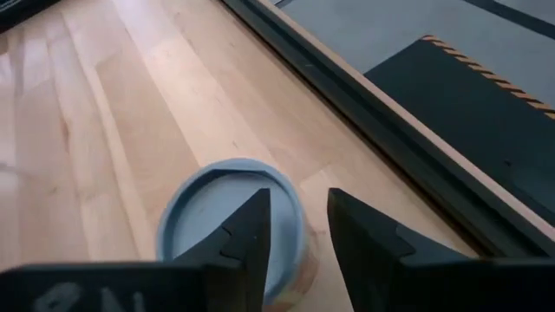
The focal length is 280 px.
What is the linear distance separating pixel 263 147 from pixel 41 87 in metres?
0.271

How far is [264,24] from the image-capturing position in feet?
0.798

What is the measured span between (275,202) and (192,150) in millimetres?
114

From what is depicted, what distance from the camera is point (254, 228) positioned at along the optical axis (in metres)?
0.071

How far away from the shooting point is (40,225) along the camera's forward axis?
212 millimetres

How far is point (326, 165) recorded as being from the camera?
182 mm

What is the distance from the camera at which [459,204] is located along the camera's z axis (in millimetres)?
138

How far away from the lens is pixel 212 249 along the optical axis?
0.061m

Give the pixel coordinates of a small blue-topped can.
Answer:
(232,209)

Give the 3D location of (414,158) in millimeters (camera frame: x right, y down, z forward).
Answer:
(76, 1, 155)

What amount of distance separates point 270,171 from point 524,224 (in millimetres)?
116

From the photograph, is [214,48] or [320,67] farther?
[214,48]

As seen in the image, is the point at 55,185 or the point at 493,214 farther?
the point at 55,185

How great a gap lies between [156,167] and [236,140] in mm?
64

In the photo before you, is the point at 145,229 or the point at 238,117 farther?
the point at 238,117

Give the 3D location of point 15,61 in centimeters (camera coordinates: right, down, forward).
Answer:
(-31.5, -11.5, 34.0)

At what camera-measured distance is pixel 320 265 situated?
15.5 centimetres

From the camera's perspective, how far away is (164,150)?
21.9 centimetres
